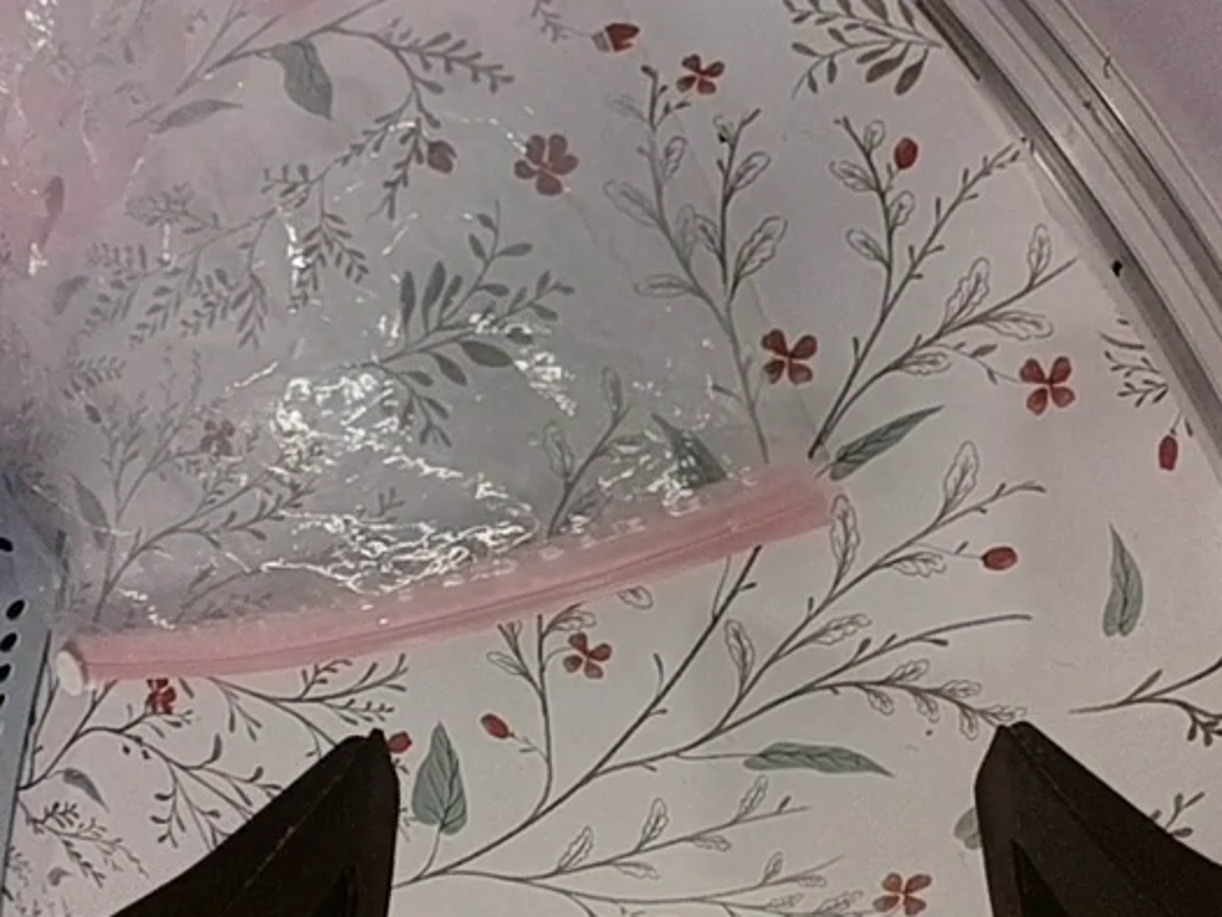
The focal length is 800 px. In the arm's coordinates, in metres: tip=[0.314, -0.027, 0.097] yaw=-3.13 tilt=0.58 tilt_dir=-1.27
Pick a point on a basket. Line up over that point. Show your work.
Basket: pixel (8, 634)
Going straight down, the gripper lands at: (754, 637)
Gap right in the image ≈ -0.244 m
Gap up in the image ≈ -0.020 m
Image right, in the arm's axes = (cos(yaw), sin(yaw)) = (cos(-3.13), sin(-3.13)) = (-1.000, -0.012)
Image up, in the arm's axes = (-sin(yaw), cos(yaw)) = (0.012, -1.000)
Move = gap right × image right + gap up × image up = -0.244 × (-1.000, -0.012) + (-0.020) × (0.012, -1.000) = (0.244, 0.023) m
New position = tip + move = (0.314, -0.027) + (0.244, 0.023) = (0.558, -0.004) m
Distance to move = √(0.244² + 0.023²) = 0.245 m
Lined up before moving (within 0.02 m)? 0.245 ≥ 0.02, so no
